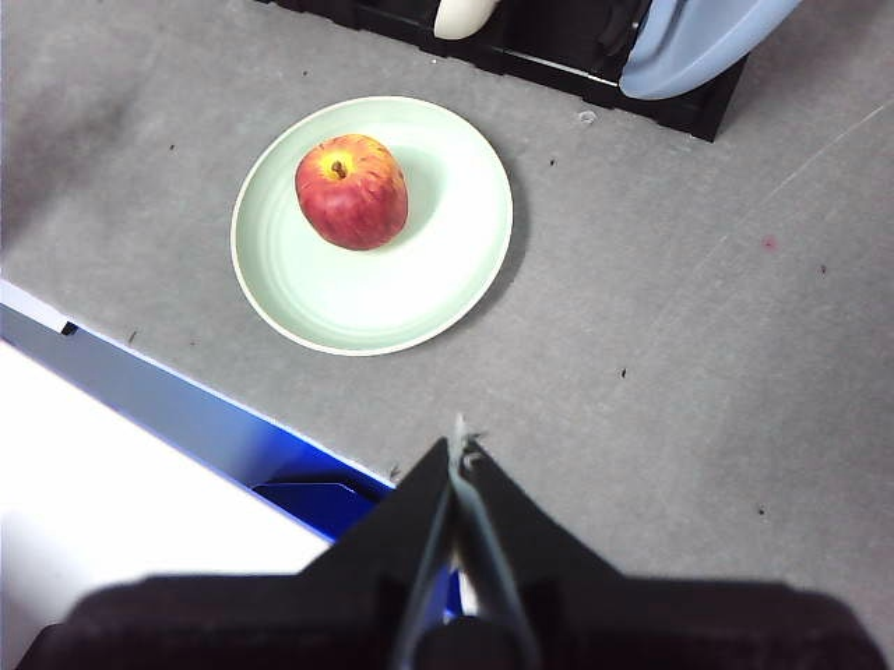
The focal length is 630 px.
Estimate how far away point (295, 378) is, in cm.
43.5
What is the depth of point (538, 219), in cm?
45.2
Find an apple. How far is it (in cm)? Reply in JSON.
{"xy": [351, 190], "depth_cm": 39.5}
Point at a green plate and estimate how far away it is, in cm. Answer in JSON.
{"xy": [421, 267], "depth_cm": 44.4}
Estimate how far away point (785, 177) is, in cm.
43.8
